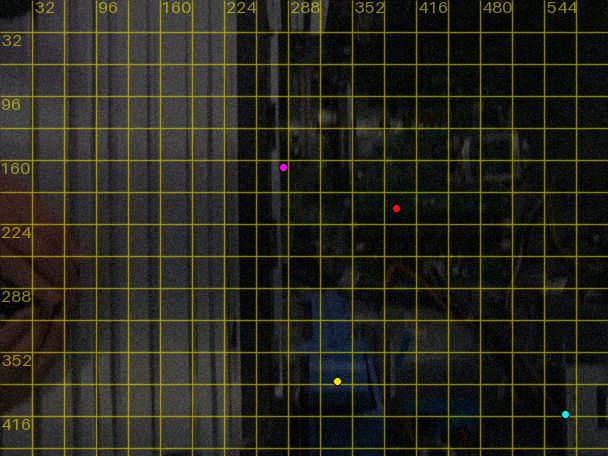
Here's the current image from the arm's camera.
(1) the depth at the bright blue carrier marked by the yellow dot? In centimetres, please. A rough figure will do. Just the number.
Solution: 13
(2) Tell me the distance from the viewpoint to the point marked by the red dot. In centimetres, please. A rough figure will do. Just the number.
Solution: 45
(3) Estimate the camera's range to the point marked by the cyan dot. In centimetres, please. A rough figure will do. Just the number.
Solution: 30
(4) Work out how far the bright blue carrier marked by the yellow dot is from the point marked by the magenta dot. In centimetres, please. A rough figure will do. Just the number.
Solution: 34
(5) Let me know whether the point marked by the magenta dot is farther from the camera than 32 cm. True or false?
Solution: True.
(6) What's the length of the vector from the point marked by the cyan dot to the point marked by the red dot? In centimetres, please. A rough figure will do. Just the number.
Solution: 23
